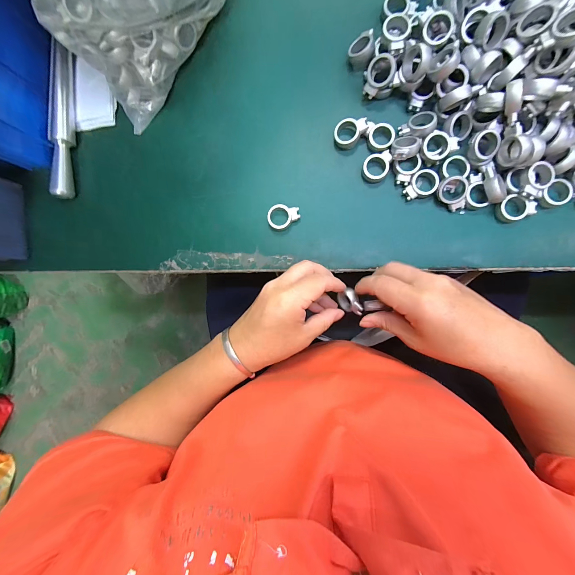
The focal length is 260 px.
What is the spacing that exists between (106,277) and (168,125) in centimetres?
108.2

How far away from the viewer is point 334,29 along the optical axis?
270mm

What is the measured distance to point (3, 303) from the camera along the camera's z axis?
1.105m

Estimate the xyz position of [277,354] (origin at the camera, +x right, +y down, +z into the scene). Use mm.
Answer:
(-9, 61, 232)

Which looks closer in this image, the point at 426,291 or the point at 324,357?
the point at 426,291

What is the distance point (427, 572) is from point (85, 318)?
1.404 meters

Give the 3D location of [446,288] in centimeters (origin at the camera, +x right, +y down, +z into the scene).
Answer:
(12.7, 0.1, 20.4)

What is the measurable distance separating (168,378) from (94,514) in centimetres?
11.3

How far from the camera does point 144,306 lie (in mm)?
1066

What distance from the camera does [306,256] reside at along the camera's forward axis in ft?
0.923

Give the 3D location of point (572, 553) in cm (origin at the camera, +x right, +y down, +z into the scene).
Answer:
(13.1, 12.2, 11.8)

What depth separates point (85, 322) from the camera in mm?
1136

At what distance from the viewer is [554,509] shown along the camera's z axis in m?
0.133

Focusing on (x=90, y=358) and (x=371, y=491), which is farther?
(x=90, y=358)

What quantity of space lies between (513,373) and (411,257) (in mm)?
130

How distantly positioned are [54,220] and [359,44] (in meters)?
0.398

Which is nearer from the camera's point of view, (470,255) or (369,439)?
(369,439)

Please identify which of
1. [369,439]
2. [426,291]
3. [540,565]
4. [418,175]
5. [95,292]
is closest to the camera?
[540,565]

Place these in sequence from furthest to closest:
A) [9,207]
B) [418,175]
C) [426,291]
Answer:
[9,207], [418,175], [426,291]

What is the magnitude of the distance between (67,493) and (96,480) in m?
0.016

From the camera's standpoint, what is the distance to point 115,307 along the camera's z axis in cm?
117.0

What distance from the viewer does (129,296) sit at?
3.576 feet

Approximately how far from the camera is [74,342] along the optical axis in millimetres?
1142
